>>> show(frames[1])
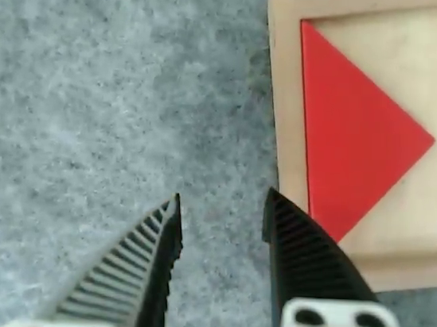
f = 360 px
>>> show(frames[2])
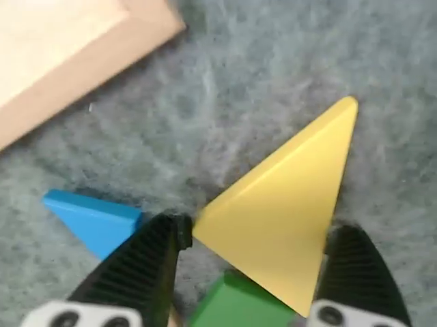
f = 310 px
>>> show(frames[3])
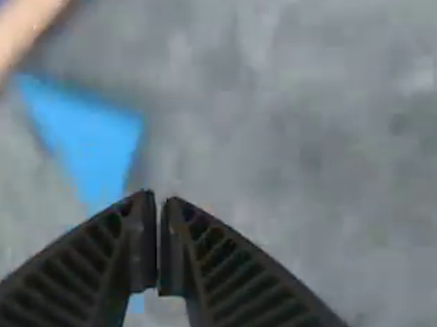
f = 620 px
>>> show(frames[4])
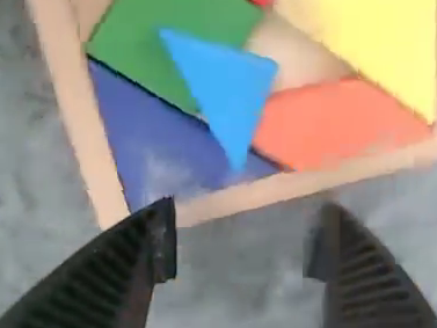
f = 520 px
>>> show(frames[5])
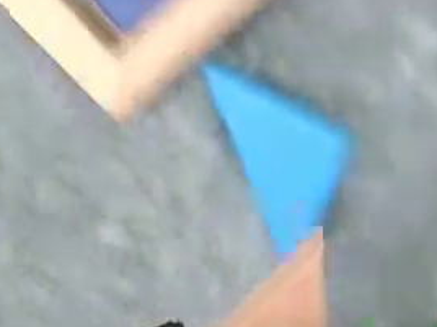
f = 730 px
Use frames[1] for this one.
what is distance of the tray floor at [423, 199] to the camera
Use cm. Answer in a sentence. The tray floor at [423, 199] sits 15.0 cm from the camera.
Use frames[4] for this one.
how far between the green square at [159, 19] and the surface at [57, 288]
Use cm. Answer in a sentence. In the real scene, the green square at [159, 19] and the surface at [57, 288] are separated by 7.5 cm, point to point.
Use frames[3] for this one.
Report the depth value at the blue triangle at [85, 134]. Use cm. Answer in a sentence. The distance from the camera to the blue triangle at [85, 134] is 16.0 cm.
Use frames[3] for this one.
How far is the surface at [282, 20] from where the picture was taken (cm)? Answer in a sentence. The surface at [282, 20] is at a depth of 16.4 cm.
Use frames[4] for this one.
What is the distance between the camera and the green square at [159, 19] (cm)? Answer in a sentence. The camera's distance to the green square at [159, 19] comes out to 13.8 cm.
